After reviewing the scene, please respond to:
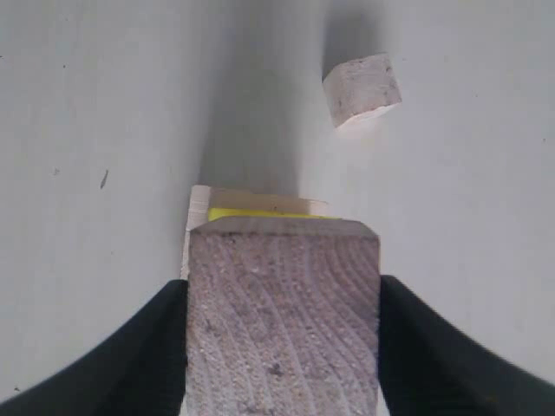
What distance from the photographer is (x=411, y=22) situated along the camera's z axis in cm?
37.2

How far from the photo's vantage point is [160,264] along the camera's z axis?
0.32 metres

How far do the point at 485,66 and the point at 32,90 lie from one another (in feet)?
1.21

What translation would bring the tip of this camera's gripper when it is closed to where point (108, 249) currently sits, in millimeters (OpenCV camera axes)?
(-123, 8, 193)

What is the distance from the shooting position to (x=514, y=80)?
38.5 centimetres

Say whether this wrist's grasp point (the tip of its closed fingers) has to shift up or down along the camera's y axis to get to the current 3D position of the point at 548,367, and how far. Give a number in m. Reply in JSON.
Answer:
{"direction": "down", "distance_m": 0.115}

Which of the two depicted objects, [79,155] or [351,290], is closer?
[351,290]

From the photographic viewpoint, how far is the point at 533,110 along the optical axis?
0.39m

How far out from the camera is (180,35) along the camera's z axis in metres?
0.34

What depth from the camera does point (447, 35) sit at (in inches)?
14.83

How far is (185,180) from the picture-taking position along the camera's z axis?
12.85 inches

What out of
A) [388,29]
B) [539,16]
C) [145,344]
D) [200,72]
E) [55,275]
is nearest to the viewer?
[145,344]

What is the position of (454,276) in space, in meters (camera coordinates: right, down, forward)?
(0.148, 0.070, 0.356)

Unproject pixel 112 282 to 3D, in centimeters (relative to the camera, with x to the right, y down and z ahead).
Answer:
(-11.8, 6.6, 31.1)

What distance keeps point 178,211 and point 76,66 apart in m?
0.13

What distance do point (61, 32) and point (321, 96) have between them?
204mm

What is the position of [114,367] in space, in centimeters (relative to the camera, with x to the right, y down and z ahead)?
(-2.9, 3.1, 7.7)

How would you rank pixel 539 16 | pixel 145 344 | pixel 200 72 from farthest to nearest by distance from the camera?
pixel 539 16 > pixel 200 72 > pixel 145 344

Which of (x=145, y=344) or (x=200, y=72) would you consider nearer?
(x=145, y=344)

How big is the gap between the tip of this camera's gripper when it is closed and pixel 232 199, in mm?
135

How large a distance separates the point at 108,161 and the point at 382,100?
207 mm

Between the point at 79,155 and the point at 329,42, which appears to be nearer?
the point at 79,155

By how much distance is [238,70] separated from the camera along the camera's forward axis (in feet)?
1.12

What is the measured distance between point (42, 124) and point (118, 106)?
55 millimetres

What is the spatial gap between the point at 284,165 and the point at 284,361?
248 millimetres

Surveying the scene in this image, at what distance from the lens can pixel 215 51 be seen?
34.0cm

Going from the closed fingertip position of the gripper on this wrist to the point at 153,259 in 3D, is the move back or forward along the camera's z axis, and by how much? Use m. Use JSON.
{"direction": "forward", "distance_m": 0.197}
